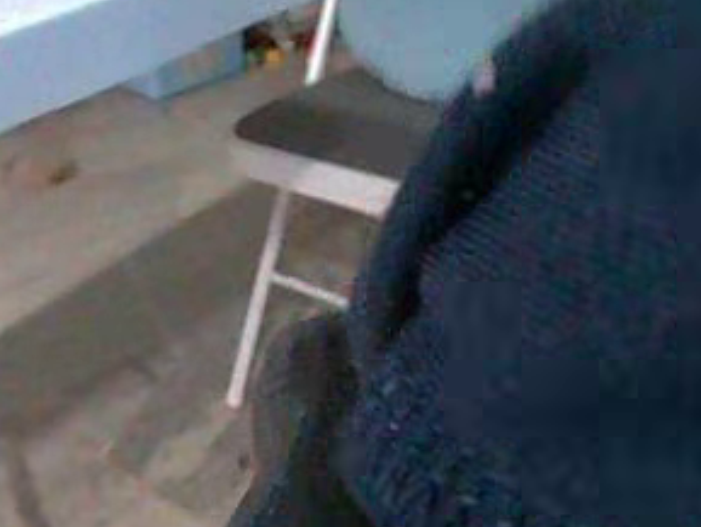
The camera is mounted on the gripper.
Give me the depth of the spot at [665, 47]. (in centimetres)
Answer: 6.3 cm
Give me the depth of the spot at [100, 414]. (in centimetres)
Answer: 124.5 cm
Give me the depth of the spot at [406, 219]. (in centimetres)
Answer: 6.9 cm
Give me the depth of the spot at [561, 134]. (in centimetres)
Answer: 6.5 cm
